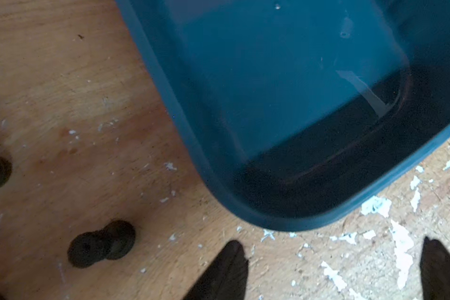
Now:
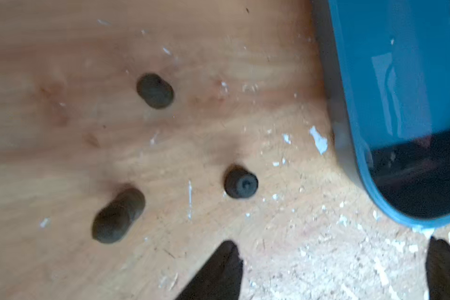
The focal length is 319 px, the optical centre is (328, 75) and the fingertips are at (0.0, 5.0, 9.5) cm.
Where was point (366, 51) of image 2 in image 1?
[241, 31]
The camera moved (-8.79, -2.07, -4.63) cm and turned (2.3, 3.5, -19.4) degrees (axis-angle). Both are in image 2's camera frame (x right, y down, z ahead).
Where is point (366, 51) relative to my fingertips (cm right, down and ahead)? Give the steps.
In image 1: (241, 31)
Lens distortion: small
With the camera's turn undone = (241, 31) rotated by (-2.3, -3.5, 19.4) degrees = (238, 13)
Parallax in x = 238 - 366 = -128 px
Pixels from centre = 238 - 328 = -90 px
Depth = (focal length * move right - pixels from centre * move ahead) / parallax = (319 * (-8.79) - (-90) * (-4.63)) / (-128) = (-2804.01 - 416.7) / (-128) = -3220.71 / (-128) = 25.2 cm
Right of the camera: about 3.1 cm
Down from the camera: about -1.7 cm
Offset = (right, down, depth) - fingertips = (3.1, -1.7, 25.2) - (0.0, 5.0, 9.5) = (3.1, -6.7, 15.7) cm
Between the fingers? no
